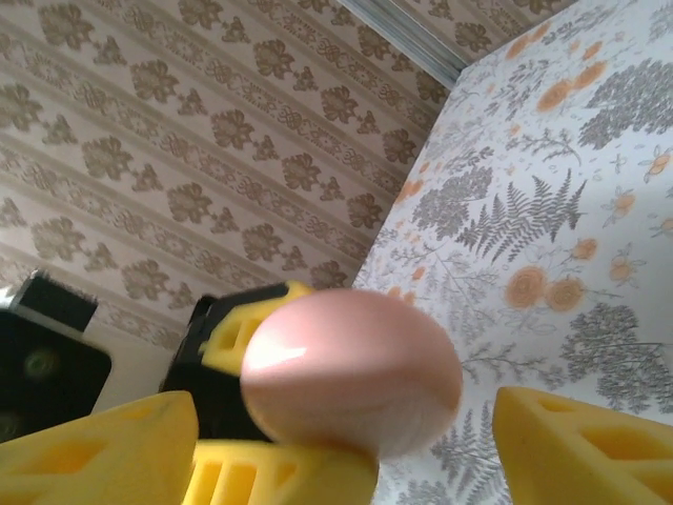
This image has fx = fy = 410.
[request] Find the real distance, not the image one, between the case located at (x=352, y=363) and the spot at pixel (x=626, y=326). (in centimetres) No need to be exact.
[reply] 26 cm
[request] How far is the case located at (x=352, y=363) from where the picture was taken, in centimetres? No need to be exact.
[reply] 8 cm
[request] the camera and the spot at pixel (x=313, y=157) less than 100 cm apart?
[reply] yes
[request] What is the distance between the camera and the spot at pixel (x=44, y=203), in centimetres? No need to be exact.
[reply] 60 cm
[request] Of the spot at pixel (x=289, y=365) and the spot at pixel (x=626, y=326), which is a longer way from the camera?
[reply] the spot at pixel (x=626, y=326)
